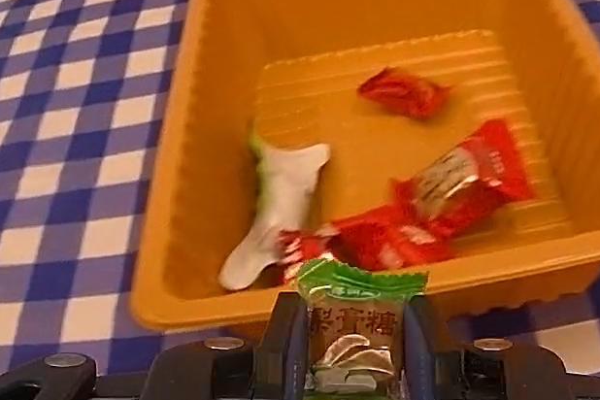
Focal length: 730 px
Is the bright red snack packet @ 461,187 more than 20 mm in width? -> Yes.
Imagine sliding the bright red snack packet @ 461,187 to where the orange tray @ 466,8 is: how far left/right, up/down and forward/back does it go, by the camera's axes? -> 25 mm to the right, 109 mm up, 141 mm forward.
